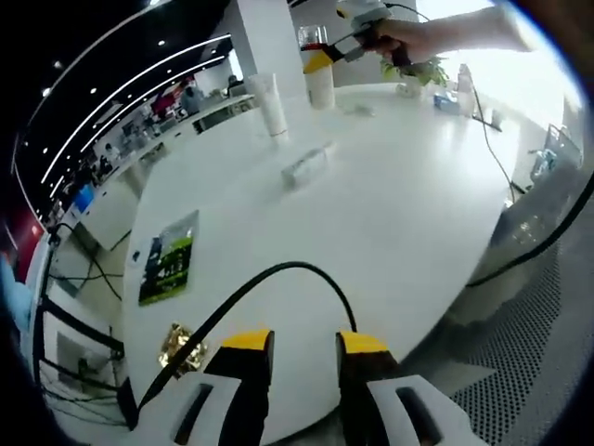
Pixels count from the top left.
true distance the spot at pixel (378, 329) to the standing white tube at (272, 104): 42.3 centimeters
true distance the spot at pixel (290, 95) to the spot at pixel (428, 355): 294.1 centimeters
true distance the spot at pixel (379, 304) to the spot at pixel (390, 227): 9.4 centimeters
